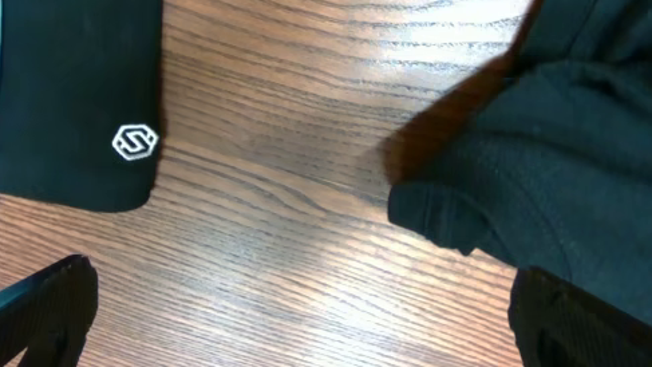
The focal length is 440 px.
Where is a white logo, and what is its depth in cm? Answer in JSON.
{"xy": [134, 143], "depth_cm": 20.0}
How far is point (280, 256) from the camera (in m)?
0.223
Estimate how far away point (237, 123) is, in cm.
20.9
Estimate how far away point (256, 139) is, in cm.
21.0
